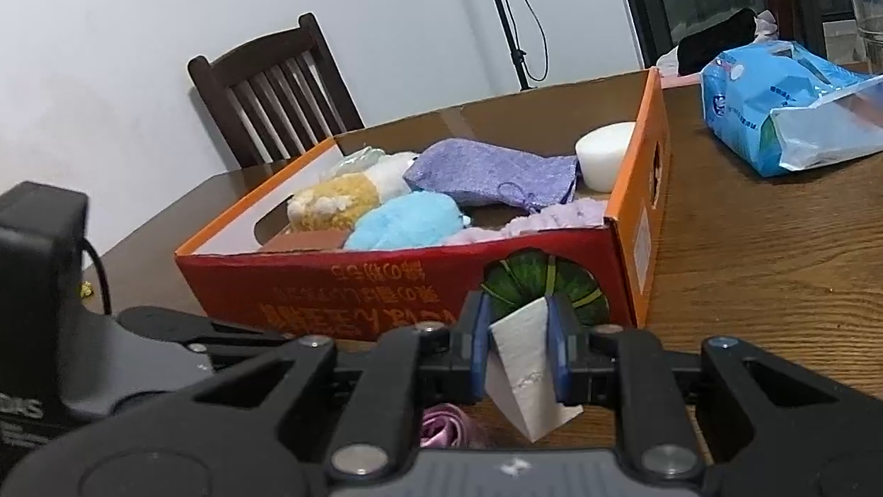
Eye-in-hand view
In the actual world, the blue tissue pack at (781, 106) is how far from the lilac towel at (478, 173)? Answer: 21.7cm
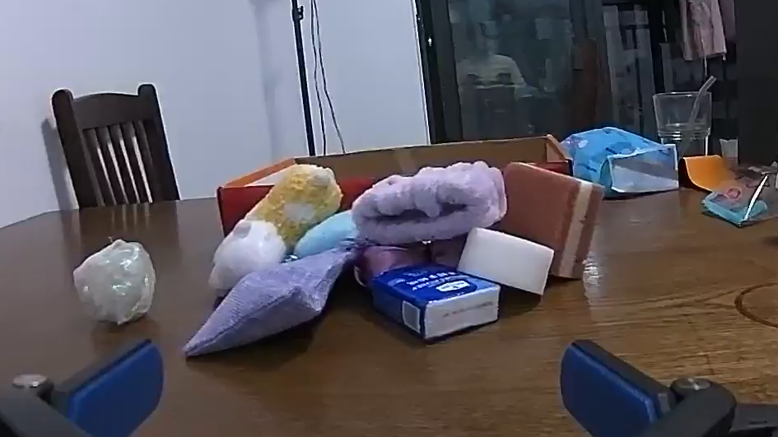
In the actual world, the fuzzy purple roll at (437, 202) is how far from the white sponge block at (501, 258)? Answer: 5.6cm
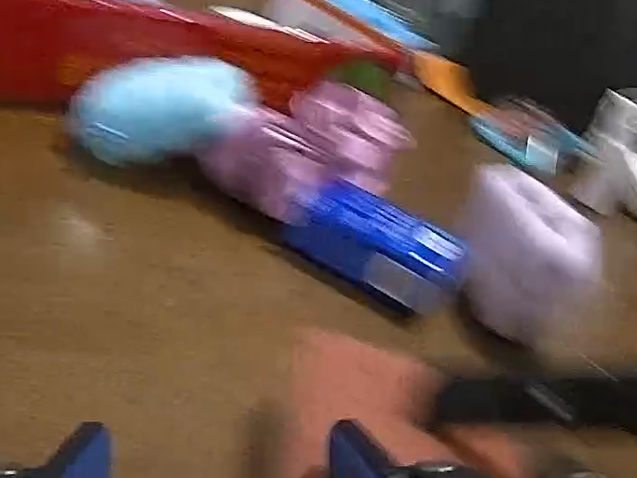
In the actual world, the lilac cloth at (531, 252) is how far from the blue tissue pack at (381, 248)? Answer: 6.8cm
